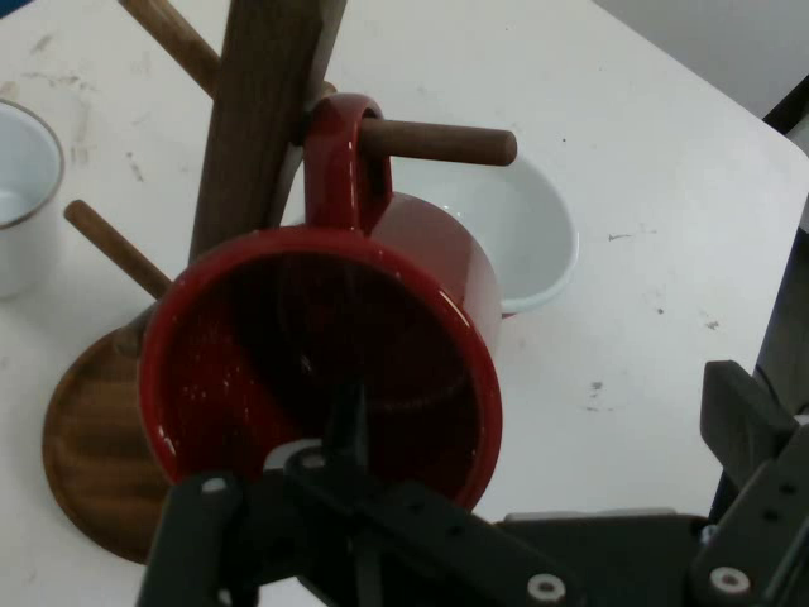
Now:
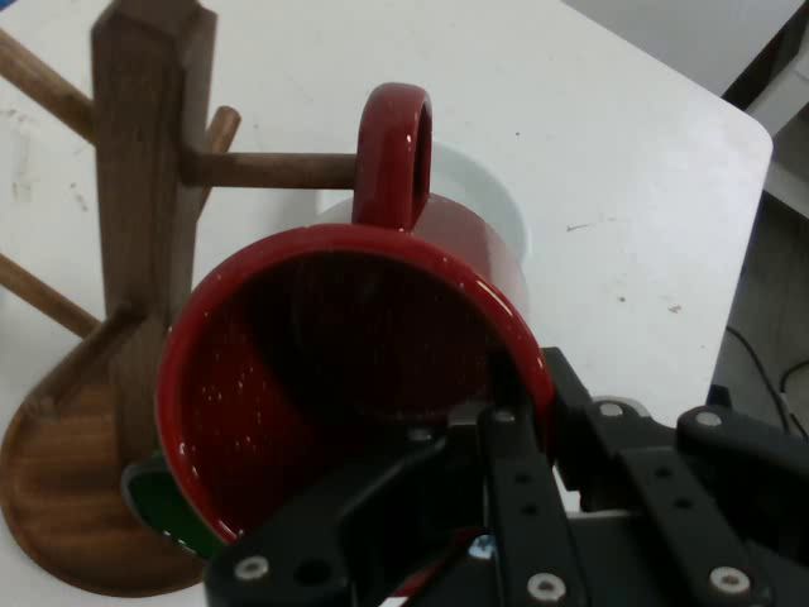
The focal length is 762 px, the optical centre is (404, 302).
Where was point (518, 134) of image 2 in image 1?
[565, 140]
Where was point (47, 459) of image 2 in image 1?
[91, 421]
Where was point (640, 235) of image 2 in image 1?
[680, 250]
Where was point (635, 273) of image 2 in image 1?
[674, 287]
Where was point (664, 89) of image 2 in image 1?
[710, 107]
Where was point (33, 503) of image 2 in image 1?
[75, 464]
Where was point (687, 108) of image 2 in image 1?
[732, 128]
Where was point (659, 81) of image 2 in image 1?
[705, 99]
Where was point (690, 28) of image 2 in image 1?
[732, 52]
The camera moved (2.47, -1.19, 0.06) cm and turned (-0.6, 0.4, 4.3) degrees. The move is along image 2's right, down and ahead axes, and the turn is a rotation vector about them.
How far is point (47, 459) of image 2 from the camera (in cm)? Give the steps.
Match in image 1: (91, 421)
Lens distortion: small
With the camera's turn undone = (91, 421) rotated by (0.6, -0.4, -4.3) degrees = (95, 437)
Shift in x = 95 − 47 = 48 px
Pixels from centre = 95 − 404 = -309 px
Depth = (focal length × move right − pixels from centre × move ahead) / shift = (762 × 2.47 − (-309) × 0.06) / 48 = (1882.14 − (-18.54)) / 48 = 1900.68 / 48 = 39.6 cm
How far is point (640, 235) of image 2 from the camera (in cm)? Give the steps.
Match in image 1: (680, 250)
Lens distortion: small
With the camera's turn undone = (680, 250) rotated by (0.6, -0.4, -4.3) degrees = (669, 222)
Shift in x = 669 − 640 = 29 px
Pixels from centre = 669 − 404 = 265 px
Depth = (focal length × move right − pixels from centre × move ahead) / shift = (762 × 2.47 − 265 × 0.06) / 29 = (1882.14 − 15.9) / 29 = 1866.24 / 29 = 64.4 cm
